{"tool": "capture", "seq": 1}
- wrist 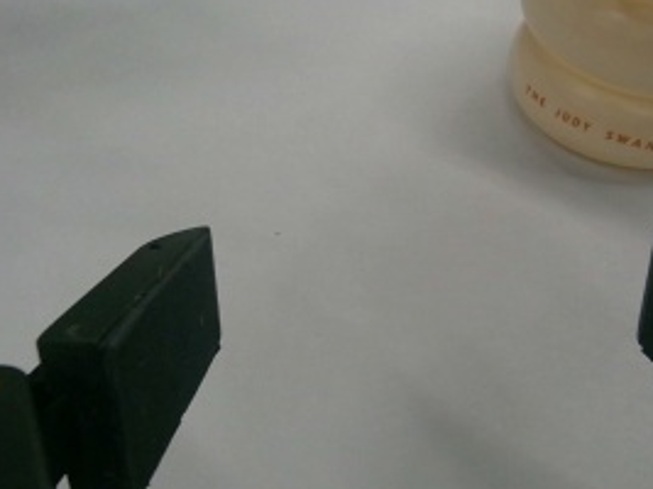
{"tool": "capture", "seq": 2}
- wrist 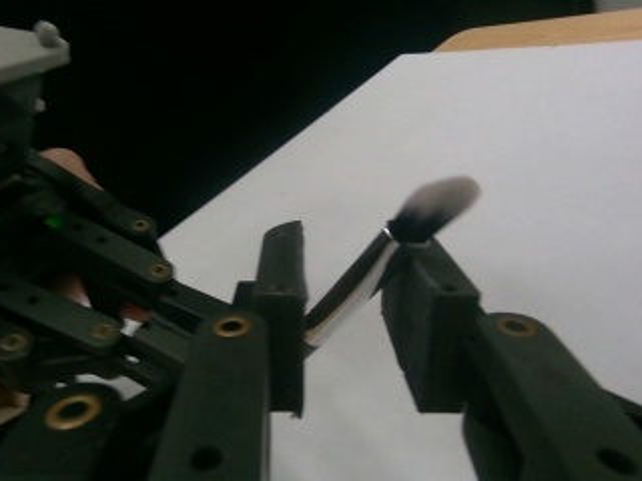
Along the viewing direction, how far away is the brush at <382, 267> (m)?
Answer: 0.091 meters
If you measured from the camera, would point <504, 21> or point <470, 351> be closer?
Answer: Point <470, 351>
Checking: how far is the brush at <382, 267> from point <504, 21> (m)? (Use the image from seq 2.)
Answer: 1.402 meters
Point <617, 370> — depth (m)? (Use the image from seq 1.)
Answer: 0.151 meters
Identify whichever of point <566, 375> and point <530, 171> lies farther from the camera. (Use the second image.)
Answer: Point <530, 171>
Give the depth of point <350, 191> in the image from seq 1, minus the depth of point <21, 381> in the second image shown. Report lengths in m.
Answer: 0.091 meters
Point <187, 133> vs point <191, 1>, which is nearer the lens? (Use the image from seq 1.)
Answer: Point <187, 133>
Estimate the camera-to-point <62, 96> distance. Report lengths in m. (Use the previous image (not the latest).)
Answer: 0.270 meters
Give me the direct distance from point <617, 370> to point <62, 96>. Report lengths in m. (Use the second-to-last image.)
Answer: 0.269 meters
